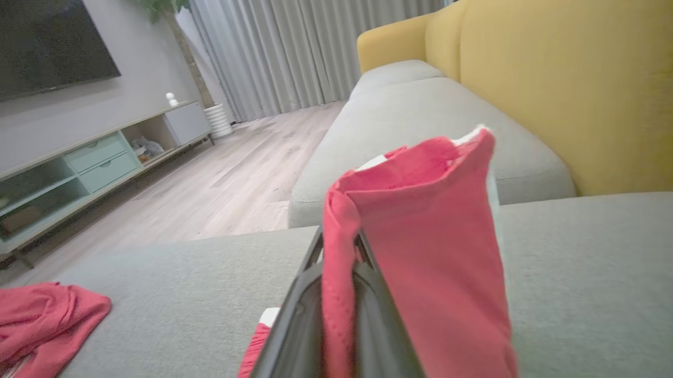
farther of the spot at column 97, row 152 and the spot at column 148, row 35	The spot at column 148, row 35.
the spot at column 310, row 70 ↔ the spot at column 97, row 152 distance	2.44m.
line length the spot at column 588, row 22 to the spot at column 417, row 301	0.57m.
